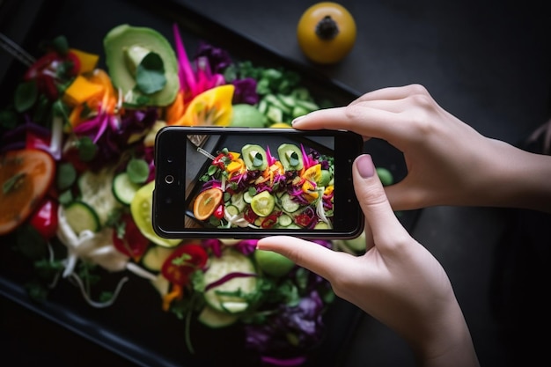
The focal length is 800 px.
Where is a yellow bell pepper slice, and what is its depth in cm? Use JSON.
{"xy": [209, 107], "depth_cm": 66.7}
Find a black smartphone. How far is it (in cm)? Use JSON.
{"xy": [254, 182], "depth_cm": 55.9}
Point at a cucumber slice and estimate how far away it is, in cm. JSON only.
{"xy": [231, 286], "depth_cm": 67.5}
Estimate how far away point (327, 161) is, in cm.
56.1
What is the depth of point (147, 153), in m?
0.68
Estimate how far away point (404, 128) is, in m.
0.55
